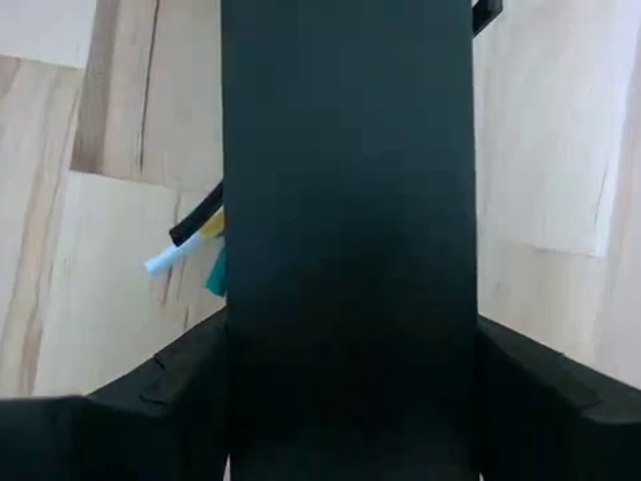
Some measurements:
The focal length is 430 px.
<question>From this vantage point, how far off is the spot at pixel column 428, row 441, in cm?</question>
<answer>8.2cm</answer>
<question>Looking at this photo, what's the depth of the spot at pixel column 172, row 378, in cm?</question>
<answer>6.4cm</answer>
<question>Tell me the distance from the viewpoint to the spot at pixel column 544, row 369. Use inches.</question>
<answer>2.8in</answer>
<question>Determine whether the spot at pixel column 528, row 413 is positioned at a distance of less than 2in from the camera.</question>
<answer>no</answer>
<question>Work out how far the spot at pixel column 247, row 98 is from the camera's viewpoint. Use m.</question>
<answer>0.084m</answer>
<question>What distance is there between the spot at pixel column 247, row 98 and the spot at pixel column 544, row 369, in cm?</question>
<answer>7.1cm</answer>
